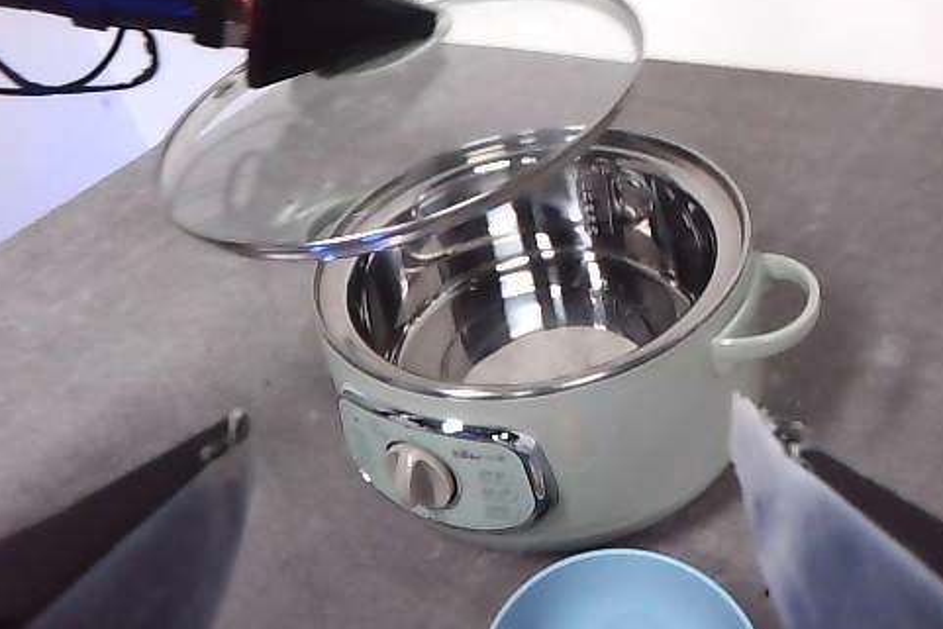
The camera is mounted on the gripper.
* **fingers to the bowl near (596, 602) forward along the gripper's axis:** 21.4 cm
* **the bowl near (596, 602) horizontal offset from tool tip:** 4.5 cm right
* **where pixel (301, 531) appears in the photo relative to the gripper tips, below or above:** below
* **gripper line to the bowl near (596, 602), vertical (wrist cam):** 22.5 cm down
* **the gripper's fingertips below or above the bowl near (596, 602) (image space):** above
